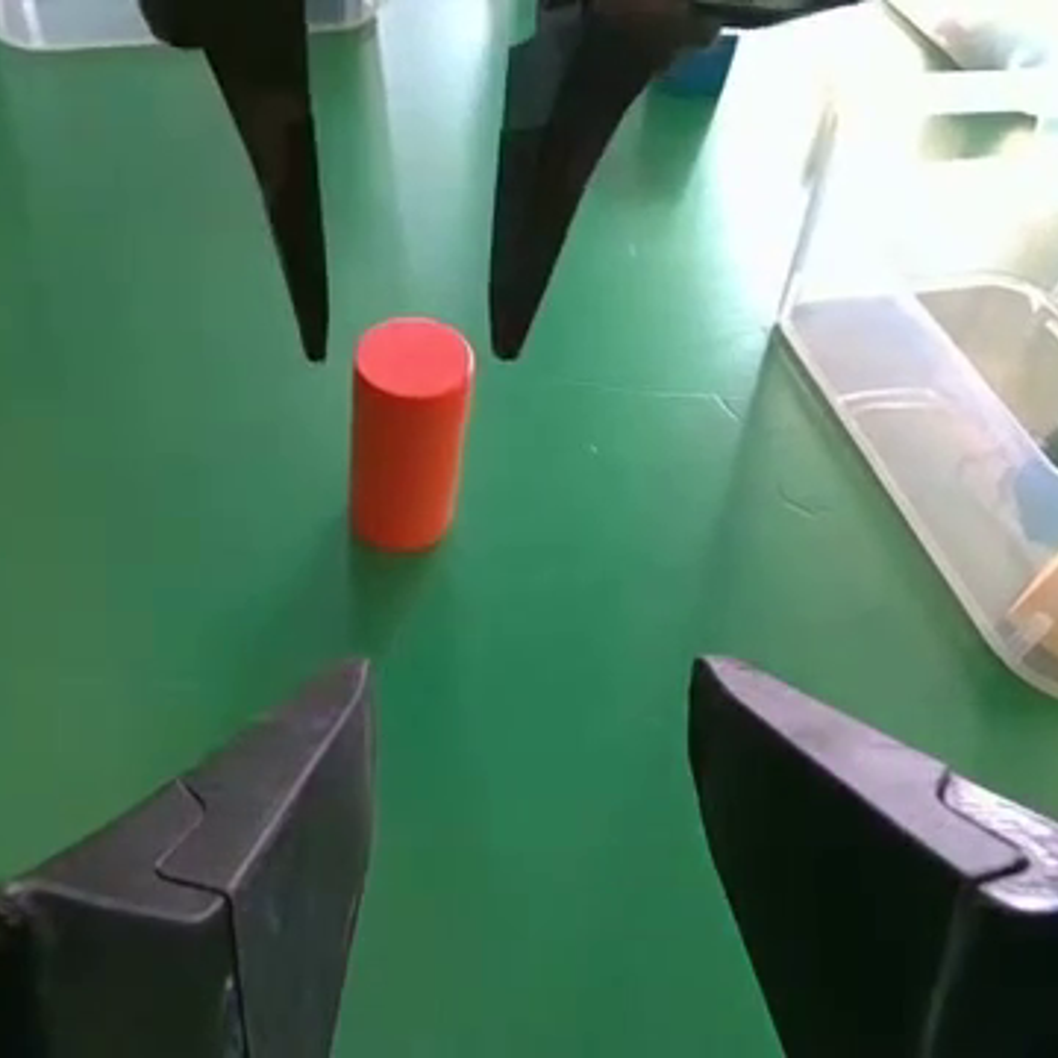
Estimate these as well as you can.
Input: Does the red cylinder block at (409, 442) stretch wider than 0.5 inches? Write 1 for yes and 0 for no.
Output: 1
Input: How far back from the lens is the red cylinder block at (409, 442)? (Unit: inches)
Output: 9.1 inches.
